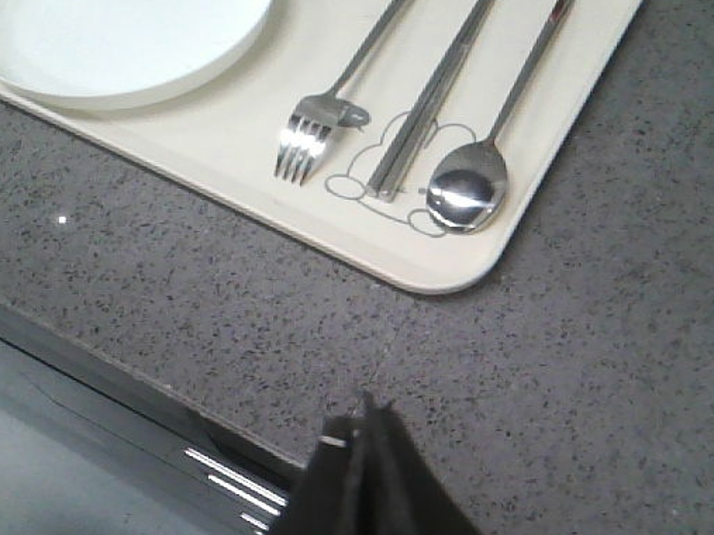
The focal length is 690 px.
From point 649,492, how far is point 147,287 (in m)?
0.23

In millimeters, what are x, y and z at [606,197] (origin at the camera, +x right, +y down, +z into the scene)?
(122, -34, 342)

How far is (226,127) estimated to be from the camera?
0.37 m

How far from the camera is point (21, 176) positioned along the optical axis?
0.36 metres

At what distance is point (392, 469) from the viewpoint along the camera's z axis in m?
0.09

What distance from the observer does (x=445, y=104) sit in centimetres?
37.5

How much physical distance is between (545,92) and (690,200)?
0.307 ft

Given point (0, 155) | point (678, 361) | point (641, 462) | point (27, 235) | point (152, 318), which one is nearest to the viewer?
point (641, 462)

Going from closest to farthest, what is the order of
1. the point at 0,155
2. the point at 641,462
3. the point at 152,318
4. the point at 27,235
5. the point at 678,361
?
the point at 641,462 < the point at 678,361 < the point at 152,318 < the point at 27,235 < the point at 0,155

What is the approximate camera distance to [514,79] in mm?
382

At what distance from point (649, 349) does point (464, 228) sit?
9.7cm

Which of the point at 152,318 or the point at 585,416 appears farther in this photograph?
the point at 152,318

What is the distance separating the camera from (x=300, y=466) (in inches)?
11.16

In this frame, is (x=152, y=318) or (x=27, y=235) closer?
(x=152, y=318)

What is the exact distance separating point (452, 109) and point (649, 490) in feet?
0.69

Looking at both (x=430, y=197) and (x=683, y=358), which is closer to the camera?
(x=683, y=358)

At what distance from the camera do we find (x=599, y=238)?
330 mm

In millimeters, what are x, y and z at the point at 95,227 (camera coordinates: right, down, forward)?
(-130, -20, 345)

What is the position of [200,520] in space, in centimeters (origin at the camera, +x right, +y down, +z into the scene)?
(-26.4, 42.7, 117.0)

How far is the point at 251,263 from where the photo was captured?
0.33 metres

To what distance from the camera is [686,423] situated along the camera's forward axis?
28.4cm

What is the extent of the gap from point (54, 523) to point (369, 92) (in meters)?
1.09

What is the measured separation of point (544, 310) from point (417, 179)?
0.09m
